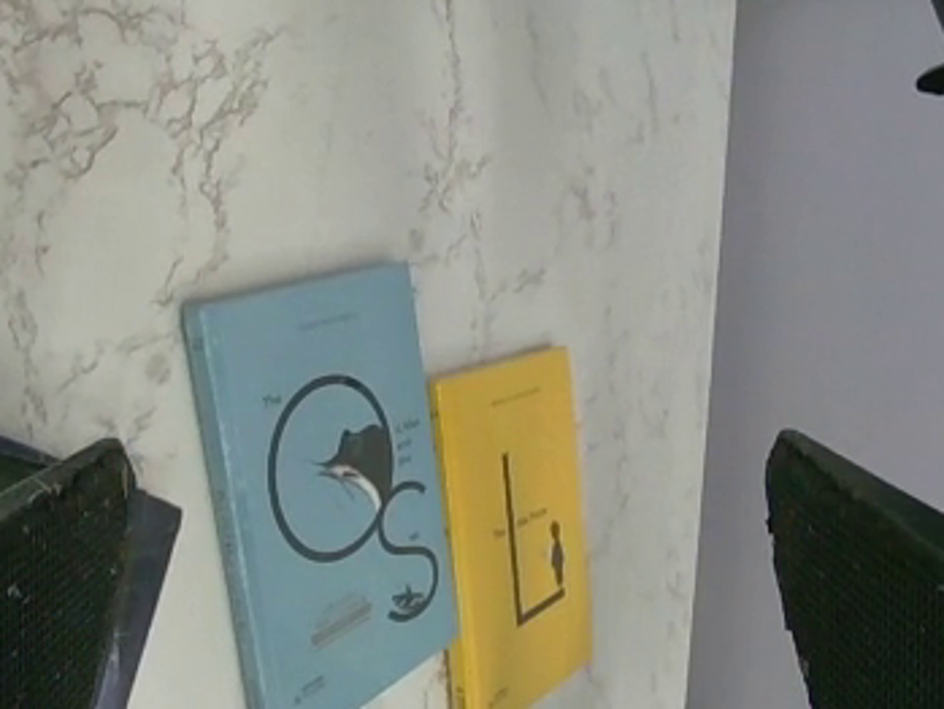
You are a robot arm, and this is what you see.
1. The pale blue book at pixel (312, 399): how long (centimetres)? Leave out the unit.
21.3
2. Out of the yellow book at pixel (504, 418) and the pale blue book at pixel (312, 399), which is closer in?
pale blue book
